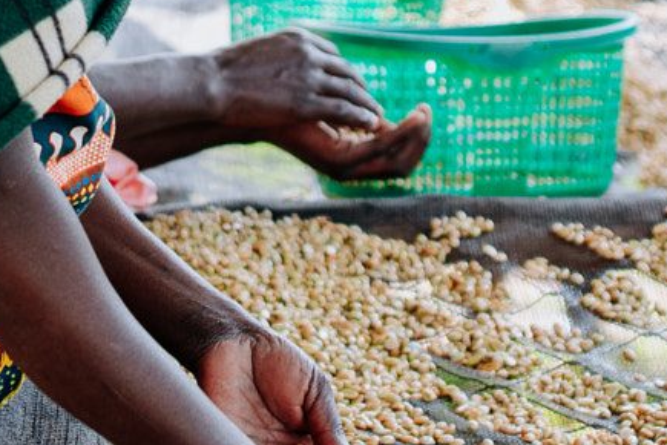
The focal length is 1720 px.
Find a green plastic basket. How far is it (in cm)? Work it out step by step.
Position in the image: (499, 103)
Edge pixels: (310, 28), (621, 106)
Apparent size = sqrt((621 - 310)**2 + (106 - 28)**2) = 321 px
Real size ~ 31.0 cm
Distance from the camera = focal length * real size / apparent size = 1720 * 31.0 / 321 = 166.1 cm
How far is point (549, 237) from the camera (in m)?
1.577
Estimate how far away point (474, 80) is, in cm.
164.9
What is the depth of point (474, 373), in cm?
136.9
